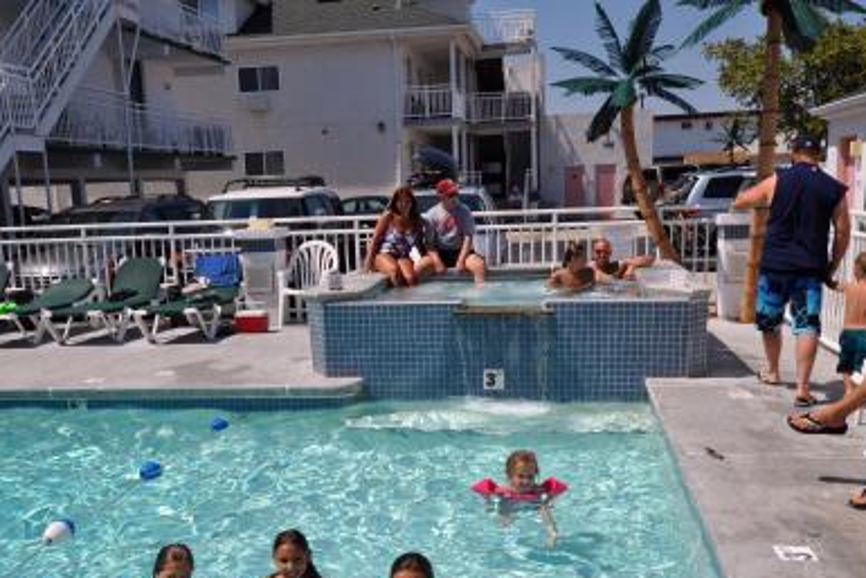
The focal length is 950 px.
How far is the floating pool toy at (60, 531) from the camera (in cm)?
565.6
